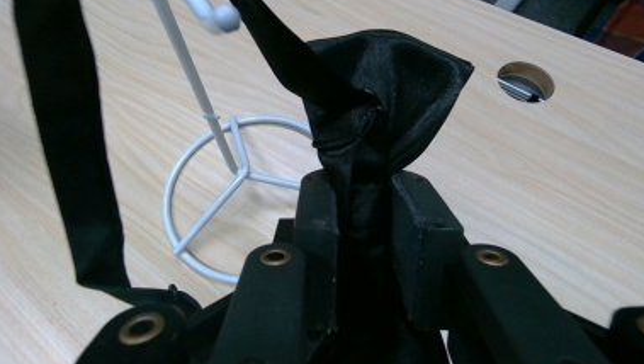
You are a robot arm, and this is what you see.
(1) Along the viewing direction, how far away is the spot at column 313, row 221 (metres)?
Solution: approx. 0.079 metres
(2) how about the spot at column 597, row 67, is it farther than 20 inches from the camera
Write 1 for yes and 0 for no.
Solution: 0
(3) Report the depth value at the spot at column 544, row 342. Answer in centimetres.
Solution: approx. 5.0 centimetres
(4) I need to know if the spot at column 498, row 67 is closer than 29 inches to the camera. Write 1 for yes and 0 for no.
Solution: 1
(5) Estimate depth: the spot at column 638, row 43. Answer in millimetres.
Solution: approx. 796 millimetres
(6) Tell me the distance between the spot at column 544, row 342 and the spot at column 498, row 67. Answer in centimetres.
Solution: approx. 33.9 centimetres
